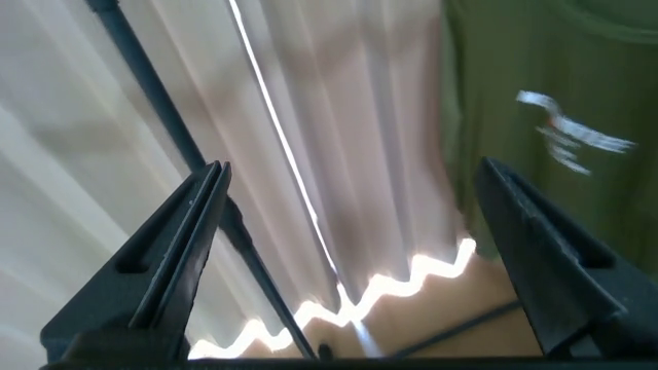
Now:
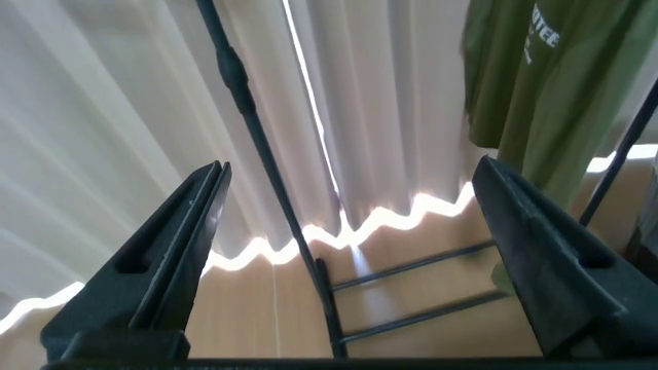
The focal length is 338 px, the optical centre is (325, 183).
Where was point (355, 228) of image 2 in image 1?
[355, 301]
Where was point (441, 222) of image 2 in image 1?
[444, 285]
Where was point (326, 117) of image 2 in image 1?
[320, 205]
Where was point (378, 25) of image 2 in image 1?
[369, 116]
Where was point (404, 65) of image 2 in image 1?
[397, 149]
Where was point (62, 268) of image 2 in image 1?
out of view
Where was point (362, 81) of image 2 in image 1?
[355, 168]
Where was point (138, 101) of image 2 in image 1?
[118, 211]
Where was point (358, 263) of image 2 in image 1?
[363, 340]
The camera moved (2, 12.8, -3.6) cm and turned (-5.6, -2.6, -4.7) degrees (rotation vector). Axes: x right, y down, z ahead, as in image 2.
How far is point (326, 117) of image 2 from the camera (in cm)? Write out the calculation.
Same point in image 1: (320, 205)
Lens distortion: small
With the camera's turn undone = (320, 205) rotated by (5.6, 2.6, 4.7) degrees = (335, 172)
Shift in y = 172 − 117 = 55 px
Pixels from centre = 172 − 183 = -11 px
Depth = (focal length × move down − pixels from centre × move ahead) ÷ shift = (338 × 12.8 − (-11) × (-3.6)) ÷ 55 = (4326.4 − 39.6) ÷ 55 = 4286.8 ÷ 55 = 77.9 cm
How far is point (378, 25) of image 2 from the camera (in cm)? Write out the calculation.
Same point in image 1: (369, 116)
Lens distortion: small
With the camera's turn undone = (369, 116) rotated by (5.6, 2.6, 4.7) degrees = (393, 85)
Shift in y = 85 − 25 = 60 px
Pixels from centre = 85 − 183 = -98 px
Depth = (focal length × move down − pixels from centre × move ahead) ÷ shift = (338 × 12.8 − (-98) × (-3.6)) ÷ 60 = (4326.4 − 352.8) ÷ 60 = 3973.6 ÷ 60 = 66.2 cm
